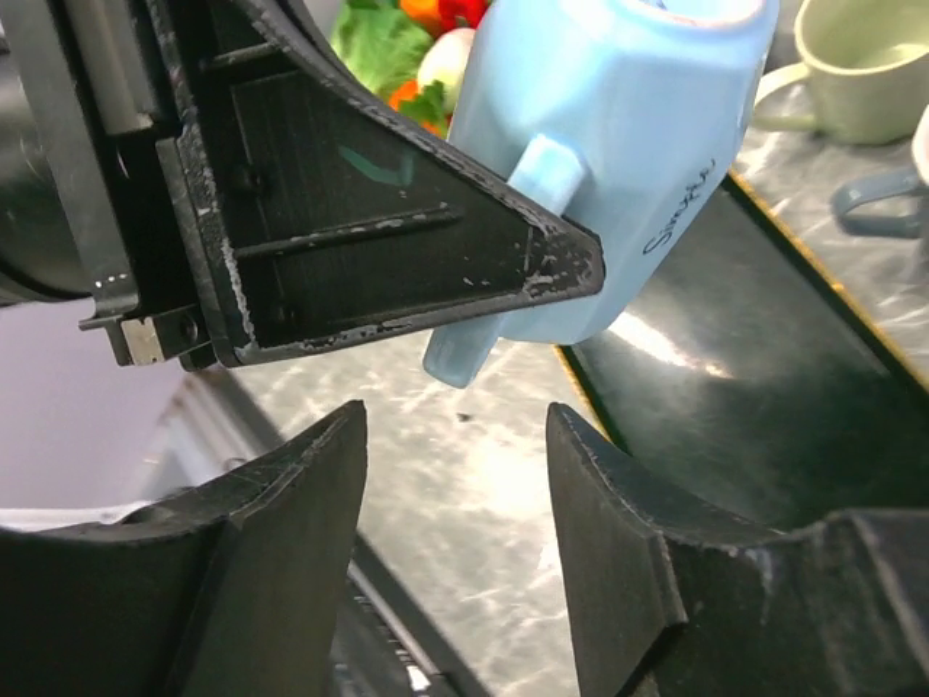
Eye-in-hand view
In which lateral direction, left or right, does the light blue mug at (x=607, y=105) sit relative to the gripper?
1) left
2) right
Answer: 2)
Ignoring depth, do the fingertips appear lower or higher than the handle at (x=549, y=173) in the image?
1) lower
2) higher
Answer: 1)
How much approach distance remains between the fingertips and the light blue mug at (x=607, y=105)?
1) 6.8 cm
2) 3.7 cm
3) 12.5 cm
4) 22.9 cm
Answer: 2)
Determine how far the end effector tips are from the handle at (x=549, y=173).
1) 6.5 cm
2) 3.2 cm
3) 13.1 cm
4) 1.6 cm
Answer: 1)
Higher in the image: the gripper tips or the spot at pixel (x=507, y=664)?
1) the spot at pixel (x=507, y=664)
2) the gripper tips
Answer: 2)
